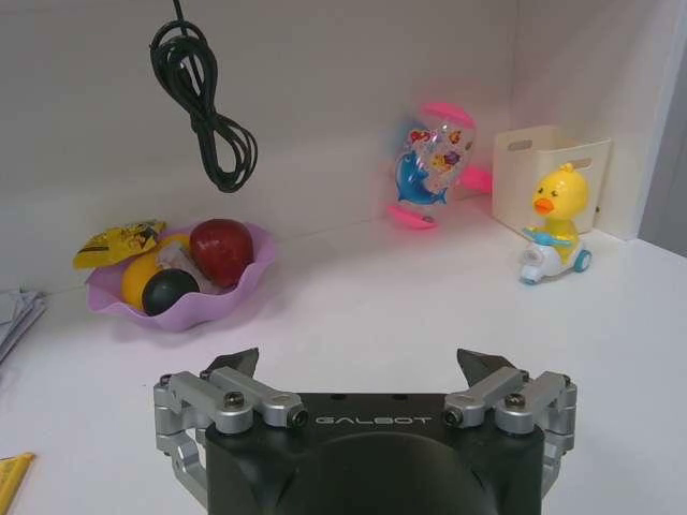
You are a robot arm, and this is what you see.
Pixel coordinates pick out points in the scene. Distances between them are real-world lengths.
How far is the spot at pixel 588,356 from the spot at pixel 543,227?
6.0 in

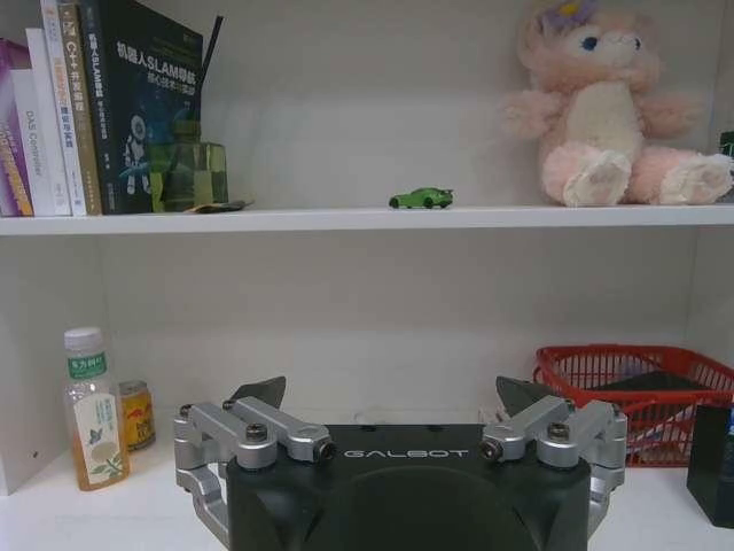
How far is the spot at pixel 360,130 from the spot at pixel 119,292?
18.9 in

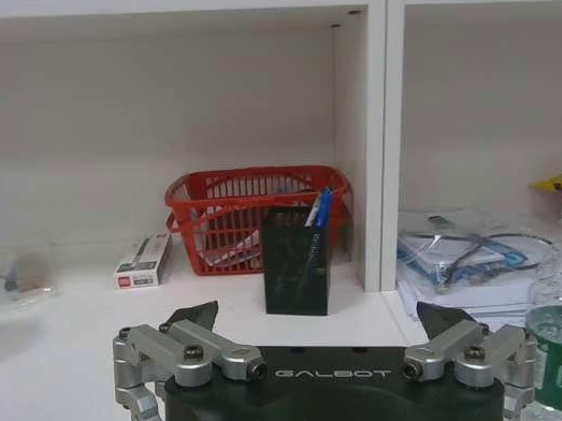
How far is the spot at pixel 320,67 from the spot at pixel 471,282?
15.5 in

